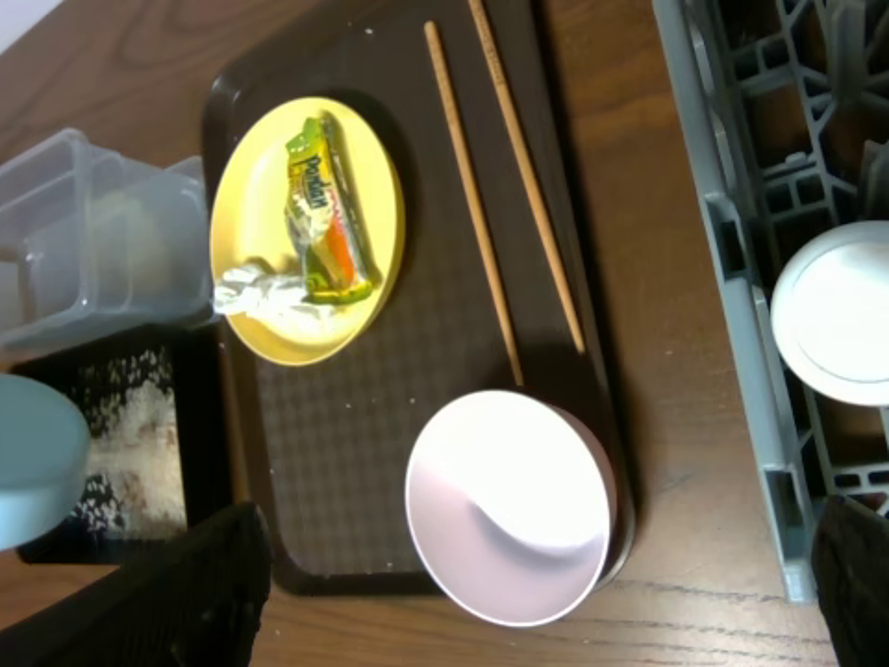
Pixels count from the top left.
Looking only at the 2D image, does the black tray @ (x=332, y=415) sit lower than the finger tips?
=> No
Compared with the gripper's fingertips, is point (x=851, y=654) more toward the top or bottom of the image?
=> Bottom
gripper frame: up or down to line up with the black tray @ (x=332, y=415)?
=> Down
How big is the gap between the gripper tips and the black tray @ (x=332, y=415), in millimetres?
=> Around 356mm
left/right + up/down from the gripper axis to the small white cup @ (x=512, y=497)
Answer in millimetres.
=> Left by 12mm, down by 161mm
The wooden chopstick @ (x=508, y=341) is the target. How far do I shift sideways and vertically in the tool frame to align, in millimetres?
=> Left by 14mm, down by 80mm
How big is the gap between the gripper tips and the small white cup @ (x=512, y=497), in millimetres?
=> Around 262mm
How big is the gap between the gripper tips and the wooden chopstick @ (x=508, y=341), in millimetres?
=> Around 258mm
